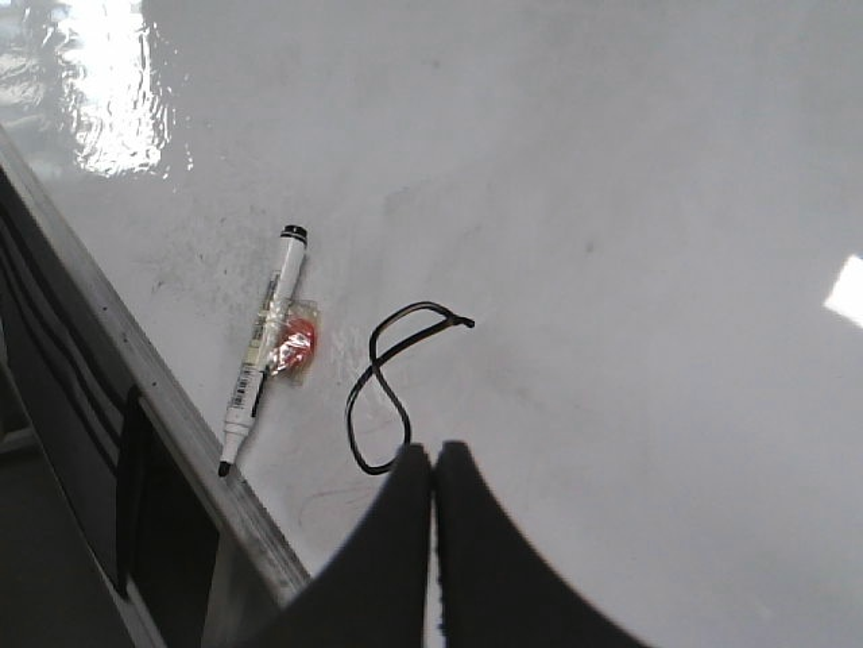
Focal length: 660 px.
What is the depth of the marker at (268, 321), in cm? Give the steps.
True size ≈ 14.6 cm
Edges: (222, 476), (297, 225)
Apparent size = √((297 − 222)² + (476 − 225)²) = 262 px
Distance = focal length × true size ÷ apparent size = 660 × 14.6 ÷ 262 = 36.8 cm
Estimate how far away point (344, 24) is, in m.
0.45
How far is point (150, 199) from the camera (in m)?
0.46
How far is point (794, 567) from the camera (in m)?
0.25
